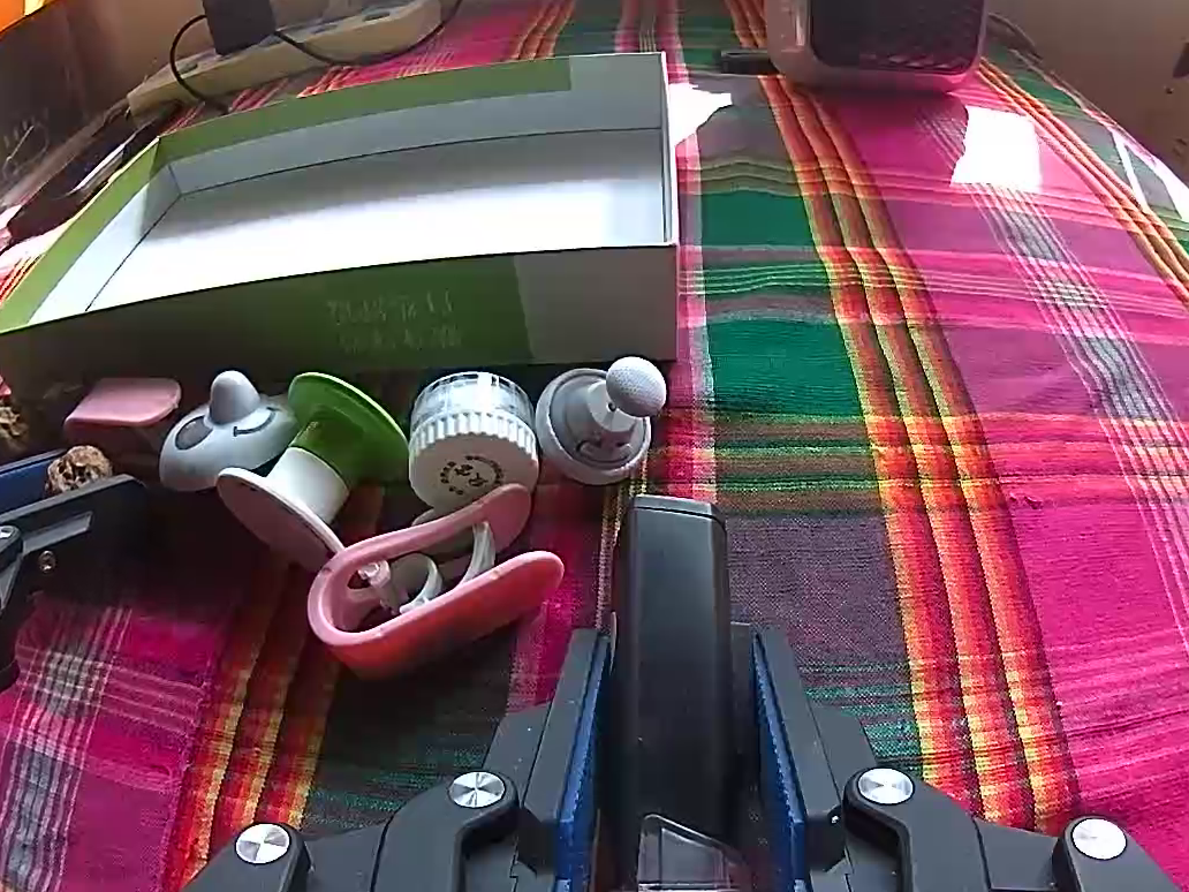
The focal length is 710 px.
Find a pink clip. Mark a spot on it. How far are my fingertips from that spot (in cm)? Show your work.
Where the fingertips would meet: at (676, 671), depth: about 12.9 cm
Pink clip: at (384, 574), depth: about 12.5 cm
Forward = object depth - fingertip depth = 12.5 - 12.9 = -0.4 cm
Right of the fingertips: about -5.5 cm
Down from the fingertips: about -1.8 cm
Total distance = sqrt(forward^2 + right^2 + down^2) = sqrt((-0.4)^2 + (-5.5)^2 + (-1.8)^2) = 5.8 cm
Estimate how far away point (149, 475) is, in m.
0.15
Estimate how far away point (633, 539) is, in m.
0.12
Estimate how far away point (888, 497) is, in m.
0.15
